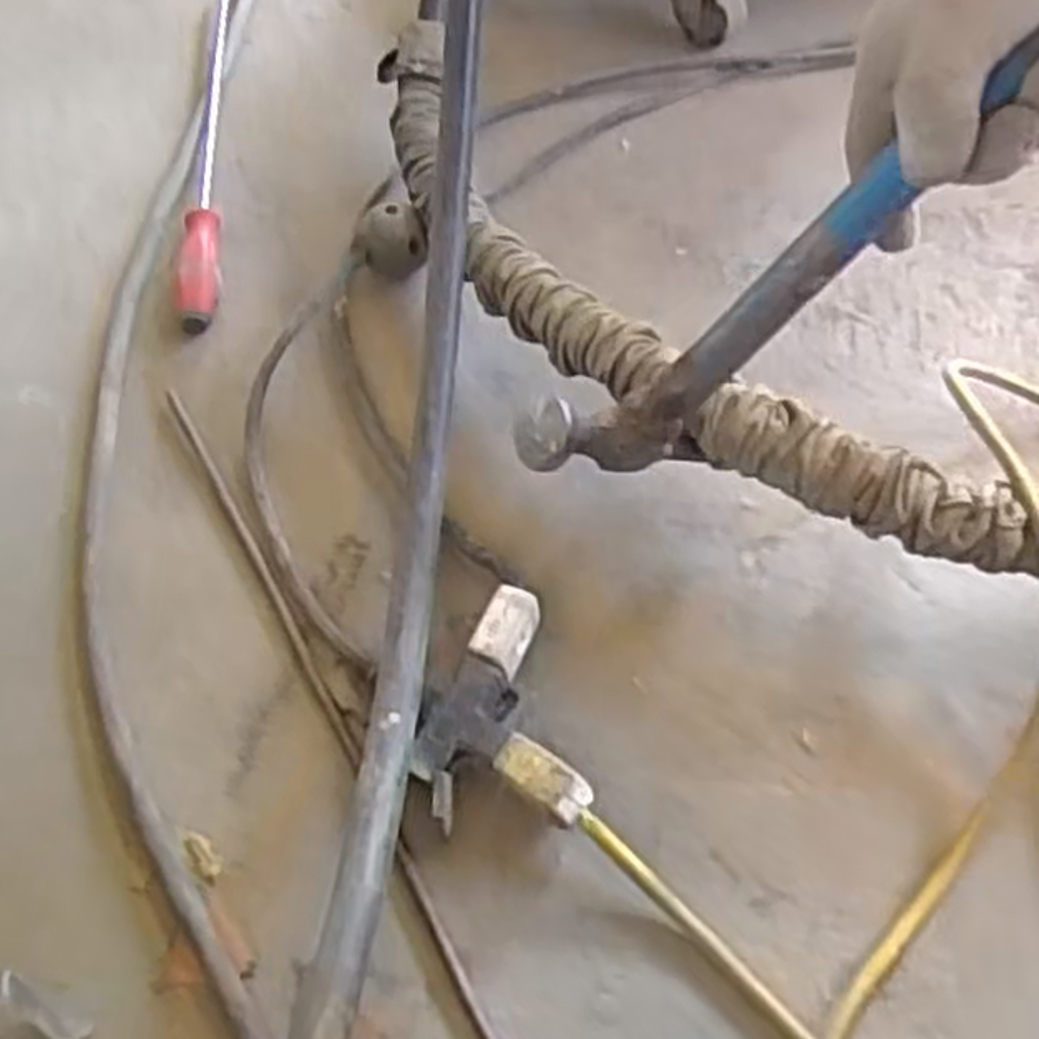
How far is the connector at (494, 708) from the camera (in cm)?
52.0
